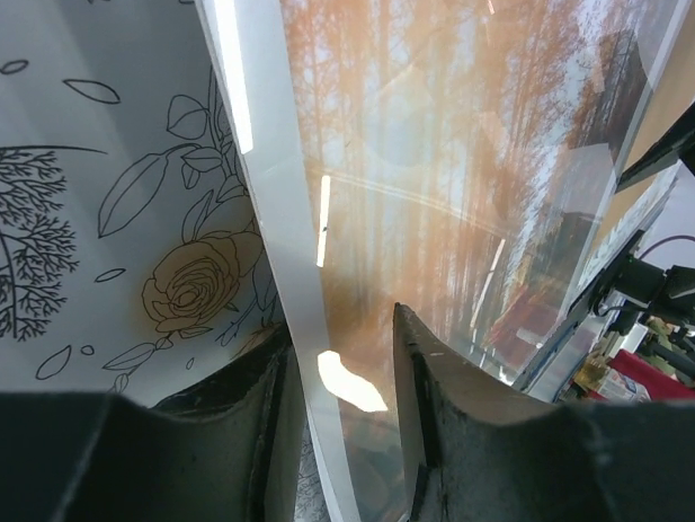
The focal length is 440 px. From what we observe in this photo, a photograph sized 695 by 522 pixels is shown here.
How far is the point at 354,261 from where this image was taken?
0.144 metres

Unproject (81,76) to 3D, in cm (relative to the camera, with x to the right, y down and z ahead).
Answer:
(-4.4, -3.1, 7.4)

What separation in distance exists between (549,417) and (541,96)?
0.186 m

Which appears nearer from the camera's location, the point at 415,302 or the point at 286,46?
the point at 286,46

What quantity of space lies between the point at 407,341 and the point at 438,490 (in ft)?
0.138

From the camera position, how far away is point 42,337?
8.9cm

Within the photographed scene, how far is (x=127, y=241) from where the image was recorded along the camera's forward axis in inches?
3.66

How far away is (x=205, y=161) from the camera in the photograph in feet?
0.320

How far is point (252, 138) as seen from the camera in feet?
0.312

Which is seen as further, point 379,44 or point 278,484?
point 379,44

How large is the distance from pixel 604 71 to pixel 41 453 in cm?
27.8

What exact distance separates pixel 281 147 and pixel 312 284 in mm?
45

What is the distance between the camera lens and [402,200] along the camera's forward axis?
149 millimetres

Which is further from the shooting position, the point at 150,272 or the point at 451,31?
the point at 451,31

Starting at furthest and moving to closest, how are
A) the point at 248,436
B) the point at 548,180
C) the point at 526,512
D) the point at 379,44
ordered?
the point at 548,180 → the point at 379,44 → the point at 248,436 → the point at 526,512

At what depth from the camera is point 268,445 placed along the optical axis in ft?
0.250

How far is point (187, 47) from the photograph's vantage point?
0.274 feet

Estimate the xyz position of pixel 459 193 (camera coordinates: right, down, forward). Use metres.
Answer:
(0.044, -0.027, 0.174)

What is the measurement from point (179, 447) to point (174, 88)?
67 mm

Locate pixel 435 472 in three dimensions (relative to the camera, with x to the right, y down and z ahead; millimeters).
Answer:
(14, 34, 71)

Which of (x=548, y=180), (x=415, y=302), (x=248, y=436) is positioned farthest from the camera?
(x=548, y=180)

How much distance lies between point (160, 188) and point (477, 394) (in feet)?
0.244

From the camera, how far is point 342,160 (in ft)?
0.396
